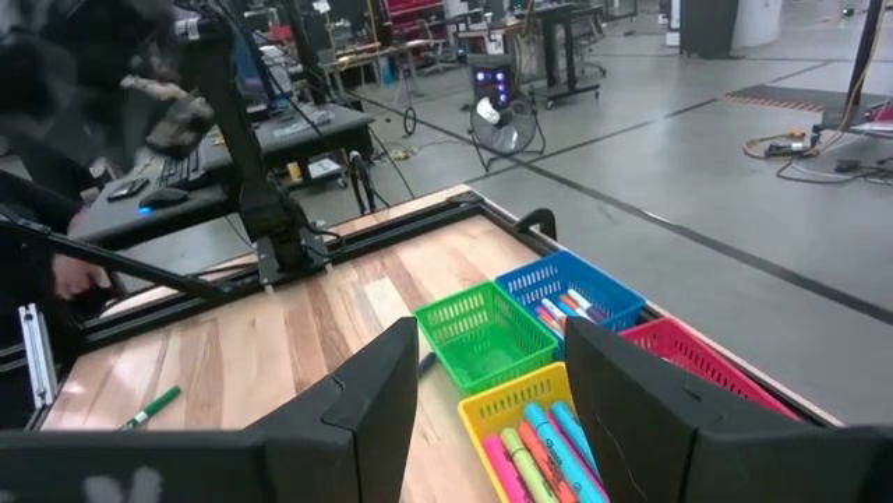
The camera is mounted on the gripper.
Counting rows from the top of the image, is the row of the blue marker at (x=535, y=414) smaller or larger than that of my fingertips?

The row number is larger for the blue marker at (x=535, y=414).

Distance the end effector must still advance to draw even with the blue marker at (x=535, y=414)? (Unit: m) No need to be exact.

I'd say 0.24 metres.

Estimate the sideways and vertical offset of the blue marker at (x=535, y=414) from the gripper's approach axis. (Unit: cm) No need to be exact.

The gripper should go 7 centimetres to the right and 23 centimetres down.

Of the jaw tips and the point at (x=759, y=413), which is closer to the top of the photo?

The jaw tips are nearer the top of the photo than the point at (x=759, y=413).

